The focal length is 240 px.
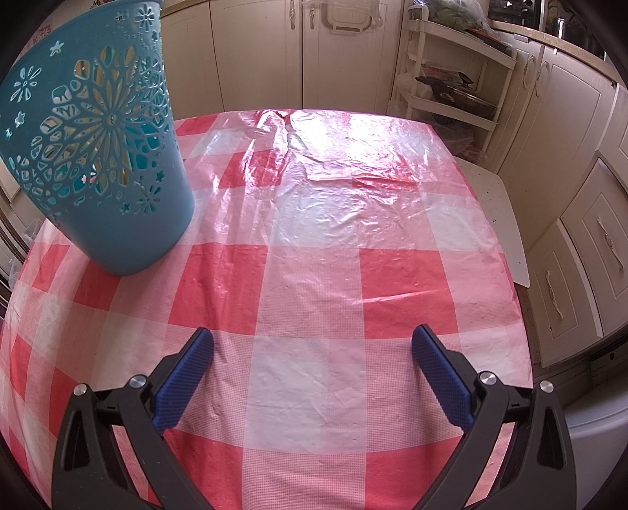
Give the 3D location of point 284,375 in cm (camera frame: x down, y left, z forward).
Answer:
(5.3, 1.4, 10.4)

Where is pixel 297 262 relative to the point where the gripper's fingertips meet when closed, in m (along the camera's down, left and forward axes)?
(-0.037, 0.011, 0.011)

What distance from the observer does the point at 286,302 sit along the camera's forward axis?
0.126 metres

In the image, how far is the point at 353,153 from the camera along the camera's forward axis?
0.204 metres

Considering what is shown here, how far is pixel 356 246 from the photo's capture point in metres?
0.147

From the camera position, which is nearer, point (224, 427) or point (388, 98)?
point (224, 427)

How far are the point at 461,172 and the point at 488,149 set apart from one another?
79.1 centimetres

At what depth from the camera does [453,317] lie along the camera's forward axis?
0.118 meters

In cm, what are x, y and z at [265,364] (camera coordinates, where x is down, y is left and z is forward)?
(4.9, 2.3, 10.7)

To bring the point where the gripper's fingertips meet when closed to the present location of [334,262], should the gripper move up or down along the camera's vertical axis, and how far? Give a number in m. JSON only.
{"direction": "up", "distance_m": 0.037}

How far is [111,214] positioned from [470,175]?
2.174 feet

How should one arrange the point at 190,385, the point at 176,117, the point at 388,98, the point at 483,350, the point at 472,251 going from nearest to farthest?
the point at 190,385
the point at 483,350
the point at 472,251
the point at 388,98
the point at 176,117

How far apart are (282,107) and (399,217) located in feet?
3.295

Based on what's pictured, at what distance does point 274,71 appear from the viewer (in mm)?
750

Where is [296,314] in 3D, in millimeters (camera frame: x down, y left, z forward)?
(27, 9, 122)

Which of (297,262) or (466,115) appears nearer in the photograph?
(297,262)

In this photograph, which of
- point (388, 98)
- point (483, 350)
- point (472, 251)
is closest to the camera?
point (483, 350)

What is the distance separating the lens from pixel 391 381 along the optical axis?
0.332ft

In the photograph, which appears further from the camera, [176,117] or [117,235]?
[176,117]

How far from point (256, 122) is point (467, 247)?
0.838 ft

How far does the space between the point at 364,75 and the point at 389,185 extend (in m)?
0.889

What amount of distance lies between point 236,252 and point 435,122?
0.943 metres

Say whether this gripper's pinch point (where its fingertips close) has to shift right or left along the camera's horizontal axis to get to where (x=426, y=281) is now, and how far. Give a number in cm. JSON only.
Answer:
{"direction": "right", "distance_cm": 6.5}

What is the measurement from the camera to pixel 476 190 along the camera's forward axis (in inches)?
17.69

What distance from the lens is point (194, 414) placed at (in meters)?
0.090

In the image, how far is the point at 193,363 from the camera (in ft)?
0.285

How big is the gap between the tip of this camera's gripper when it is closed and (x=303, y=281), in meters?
0.027
